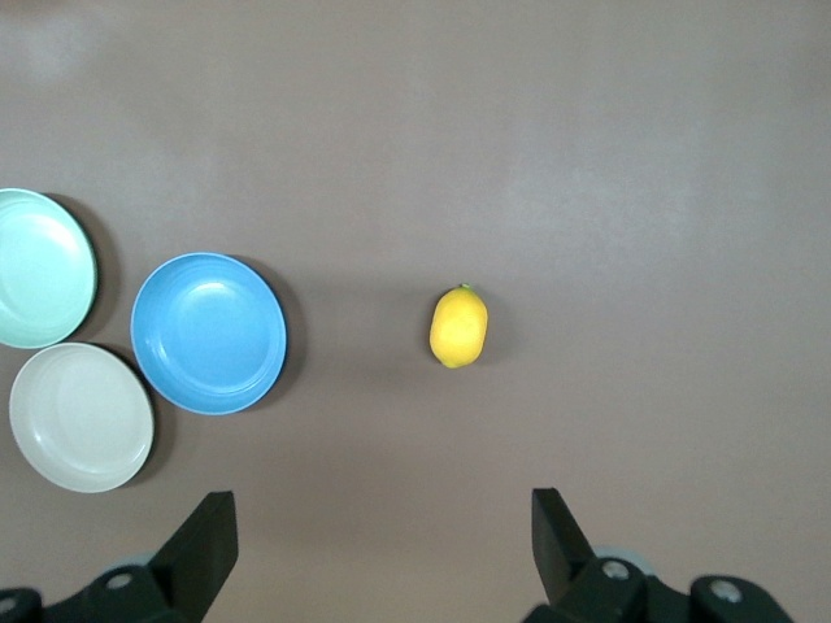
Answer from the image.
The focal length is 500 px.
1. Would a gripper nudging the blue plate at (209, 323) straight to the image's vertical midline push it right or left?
Right.
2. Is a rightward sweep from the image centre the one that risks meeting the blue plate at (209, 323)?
No.
